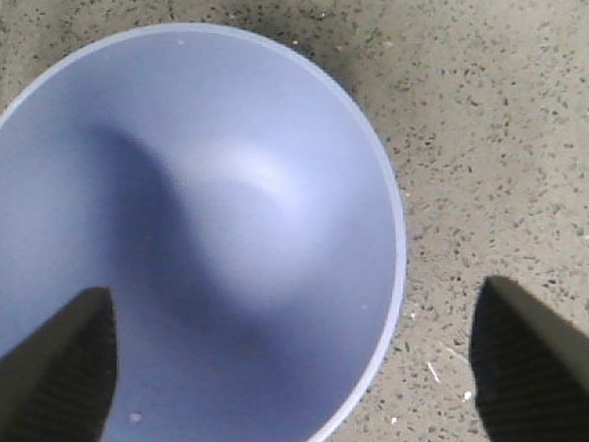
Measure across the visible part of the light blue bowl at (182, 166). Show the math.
Real size ≈ 15.1 cm
Edge pixels: (12, 104), (353, 405)
Size in the image = √((353 − 12)² + (405 − 104)²) = 455 px
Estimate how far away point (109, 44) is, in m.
0.227
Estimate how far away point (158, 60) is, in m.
0.236
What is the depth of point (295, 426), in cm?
20.1
